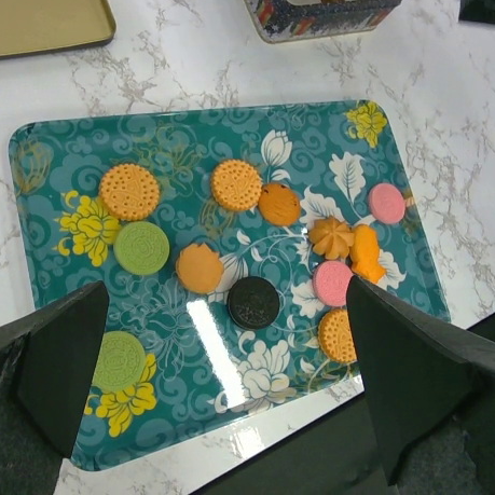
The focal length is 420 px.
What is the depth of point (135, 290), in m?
0.338
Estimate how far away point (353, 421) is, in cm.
38.1
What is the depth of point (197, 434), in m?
0.321
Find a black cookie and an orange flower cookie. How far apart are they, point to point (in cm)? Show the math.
Black cookie: pixel (252, 296), depth ≈ 35.8 cm
Orange flower cookie: pixel (337, 344), depth ≈ 37.9 cm
Offset in the image plane ≈ 9.0 cm
Depth offset = 37.9 − 35.8 = 2.1 cm
Total distance = √(offset in the image plane² + depth offset²) = √(9.0² + 2.1²) = 9.2 cm
